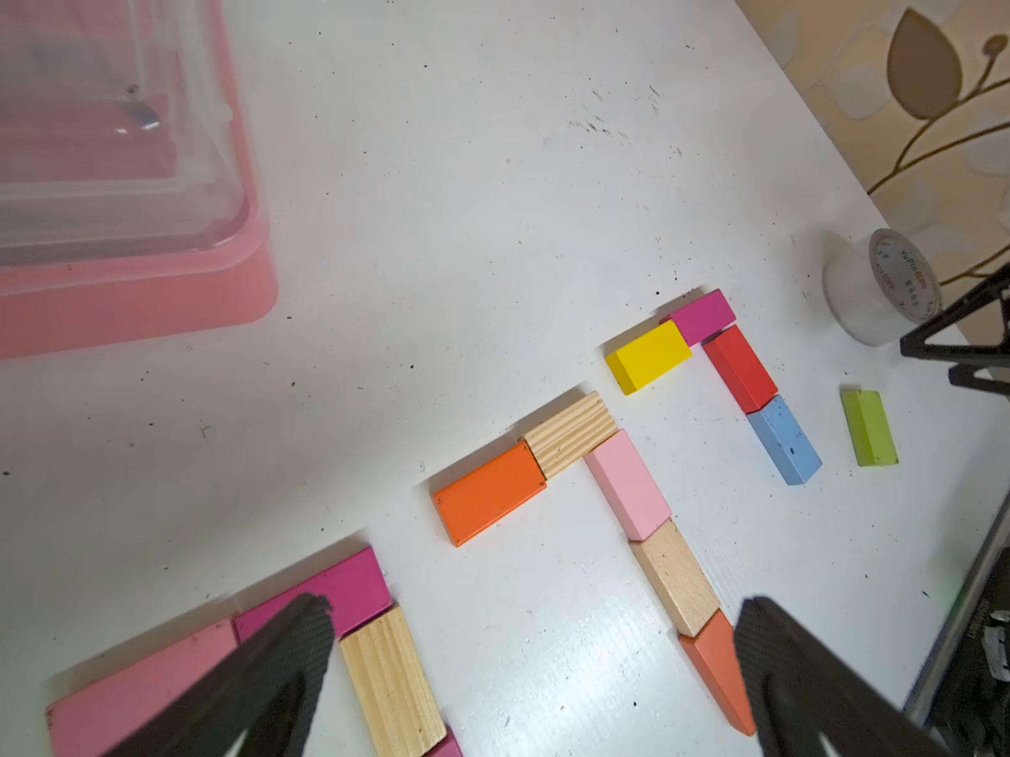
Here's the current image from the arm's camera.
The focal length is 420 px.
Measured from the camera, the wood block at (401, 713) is 192 mm away.
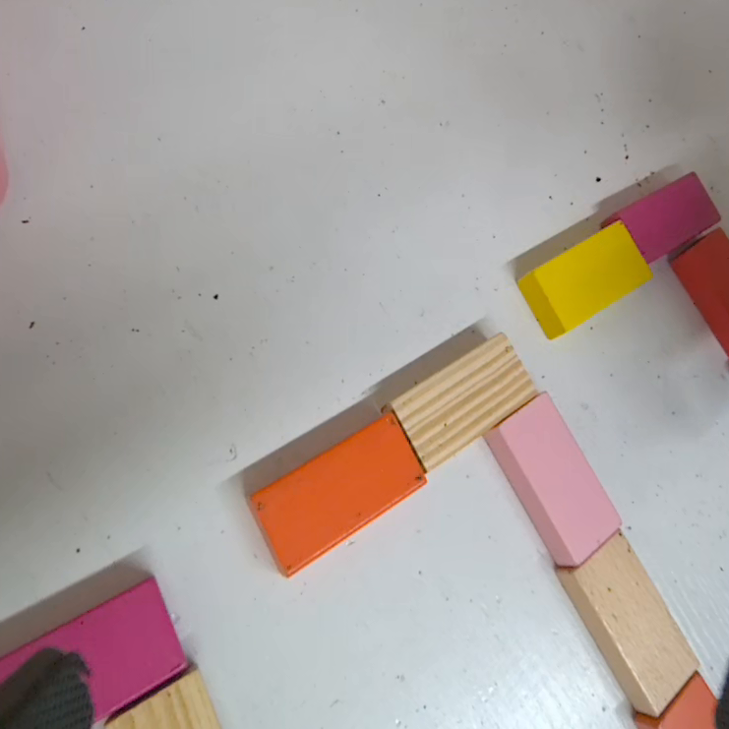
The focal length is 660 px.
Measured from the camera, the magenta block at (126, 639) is 200 mm away.
